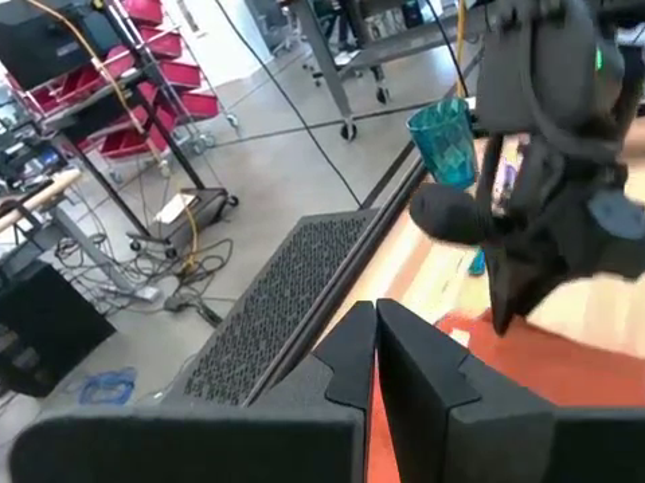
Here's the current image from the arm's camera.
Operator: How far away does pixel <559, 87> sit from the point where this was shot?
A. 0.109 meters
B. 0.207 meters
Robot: B
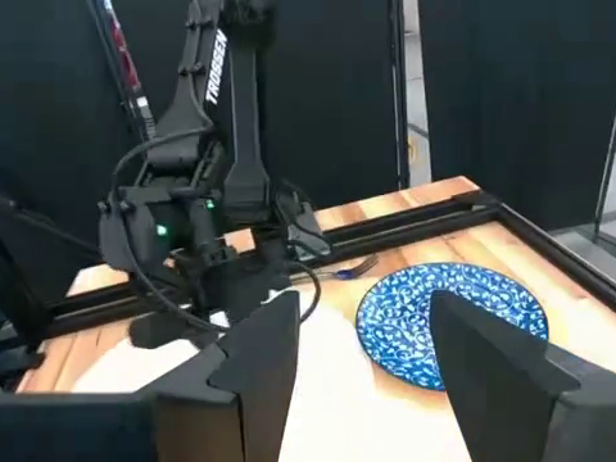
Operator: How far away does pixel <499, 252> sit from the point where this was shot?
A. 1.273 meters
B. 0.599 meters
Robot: B
